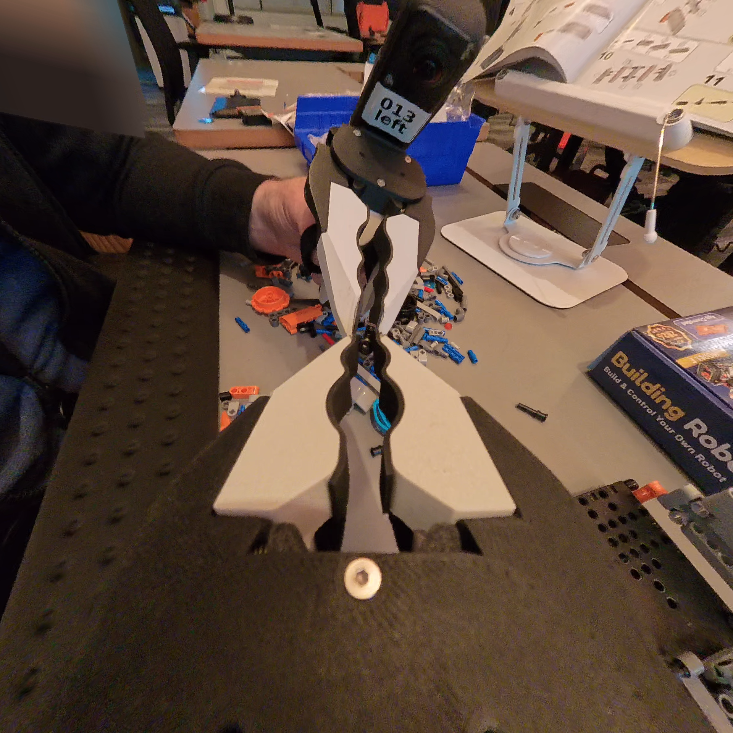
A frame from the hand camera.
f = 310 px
[INFO] est. distance the kit box located at <674, 380> to the grey table located at <515, 357>: 11.5 centimetres.
[INFO] estimated depth of the booklet stand located at <531, 254>: 42.4 centimetres.
[INFO] camera-to-kit box located at <674, 380> distance: 22.9 centimetres.
[INFO] further back: the blue bin located at <440, 146> or the grey table located at <515, 357>: The blue bin.
[INFO] depth of the spot at pixel <520, 47>: 31.1 centimetres.
[INFO] distance between the booklet stand located at <531, 254> and the blue bin located at <440, 146>: 27.5 centimetres.
